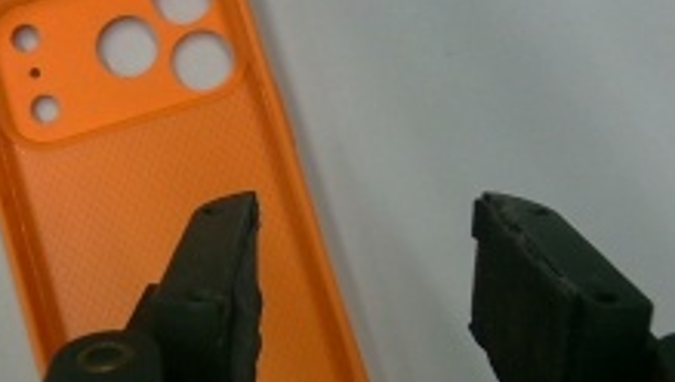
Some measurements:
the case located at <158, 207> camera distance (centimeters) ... 17.3
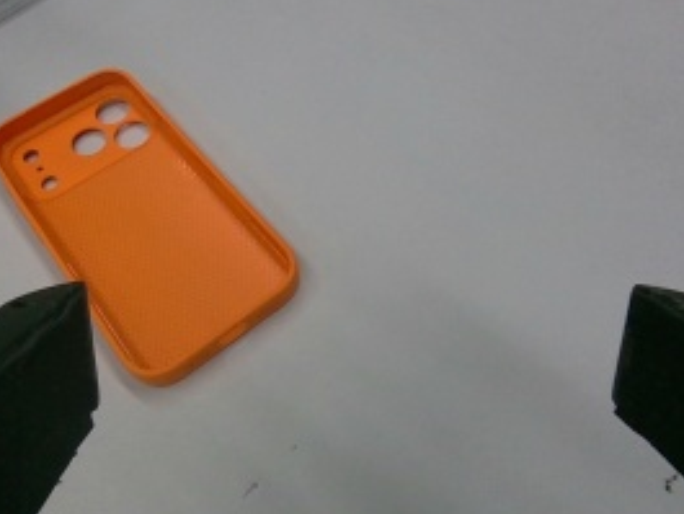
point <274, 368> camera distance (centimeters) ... 20.0
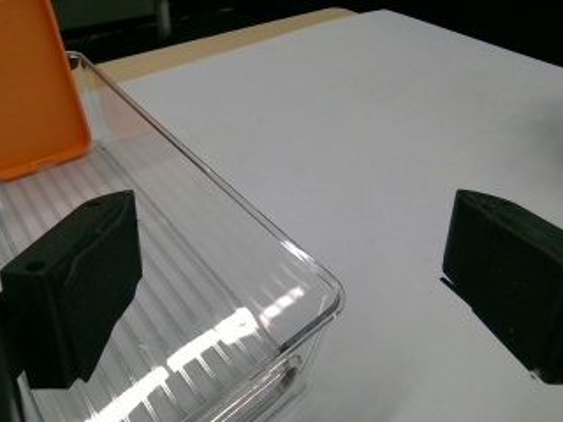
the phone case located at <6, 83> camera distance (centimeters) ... 23.7
